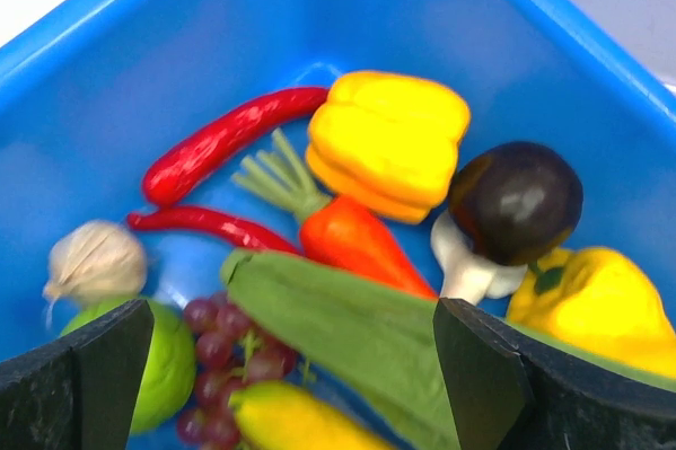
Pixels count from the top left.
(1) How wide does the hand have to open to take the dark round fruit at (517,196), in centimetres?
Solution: around 5.8cm
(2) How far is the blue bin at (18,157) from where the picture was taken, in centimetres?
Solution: around 19.8cm
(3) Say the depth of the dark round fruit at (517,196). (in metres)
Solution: around 0.234m
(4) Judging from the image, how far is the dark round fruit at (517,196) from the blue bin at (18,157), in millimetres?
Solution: around 221mm
